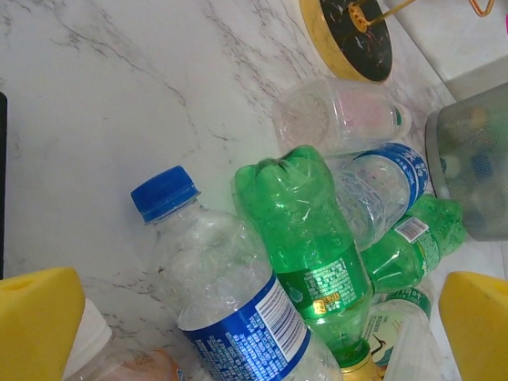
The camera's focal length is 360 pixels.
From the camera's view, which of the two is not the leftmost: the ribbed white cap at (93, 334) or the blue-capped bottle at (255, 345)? The blue-capped bottle.
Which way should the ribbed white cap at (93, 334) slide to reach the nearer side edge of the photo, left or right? Left.
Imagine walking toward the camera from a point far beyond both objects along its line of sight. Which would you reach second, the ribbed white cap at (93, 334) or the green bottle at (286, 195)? The ribbed white cap.
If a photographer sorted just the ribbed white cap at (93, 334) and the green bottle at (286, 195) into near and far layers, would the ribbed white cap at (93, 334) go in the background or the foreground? The foreground.
